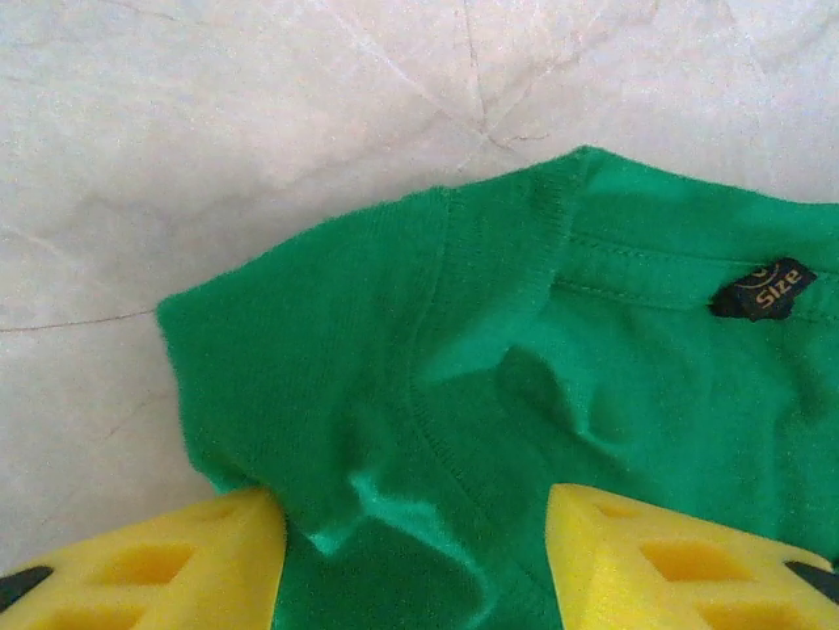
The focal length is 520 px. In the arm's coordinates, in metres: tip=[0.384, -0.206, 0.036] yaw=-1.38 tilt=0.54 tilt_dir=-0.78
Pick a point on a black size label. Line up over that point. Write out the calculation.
Black size label: pixel (764, 288)
Going straight down, the gripper lands at: (416, 511)
Gap right in the image ≈ 0.088 m
Gap up in the image ≈ 0.036 m
Image right, in the arm's axes = (cos(yaw), sin(yaw)) = (cos(-1.38), sin(-1.38)) = (0.190, -0.982)
Image up, in the arm's axes = (-sin(yaw), cos(yaw)) = (0.982, 0.190)
Move = gap right × image right + gap up × image up = 0.088 × (0.190, -0.982) + 0.036 × (0.982, 0.190) = (0.052, -0.080) m
New position = tip + move = (0.384, -0.206) + (0.052, -0.080) = (0.436, -0.286) m
Distance to move = √(0.052² + (-0.080)²) = 0.095 m
Lined up before moving (within 0.02 m)? 0.095 ≥ 0.02, so no
